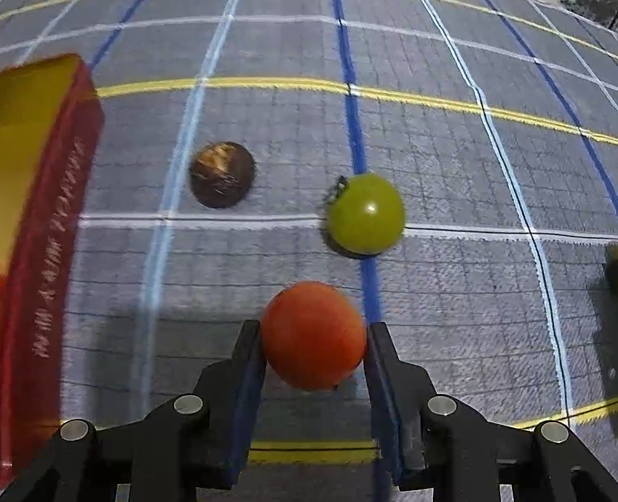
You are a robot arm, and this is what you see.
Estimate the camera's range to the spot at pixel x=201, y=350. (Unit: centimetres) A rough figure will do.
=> 16
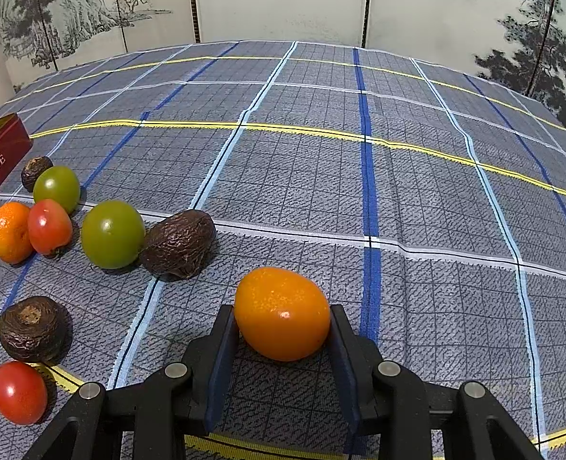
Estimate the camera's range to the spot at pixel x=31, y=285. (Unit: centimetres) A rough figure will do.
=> 13
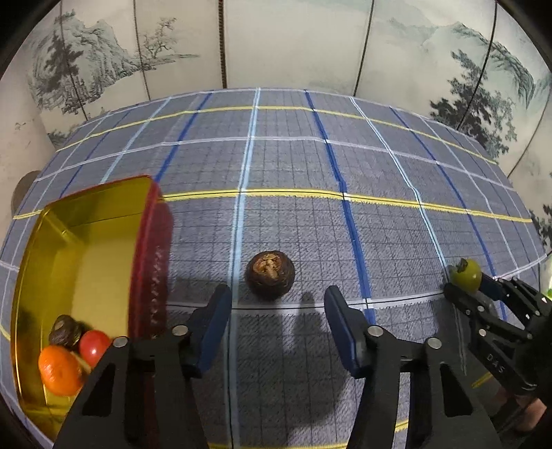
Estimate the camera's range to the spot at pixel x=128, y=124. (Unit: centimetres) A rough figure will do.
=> 31
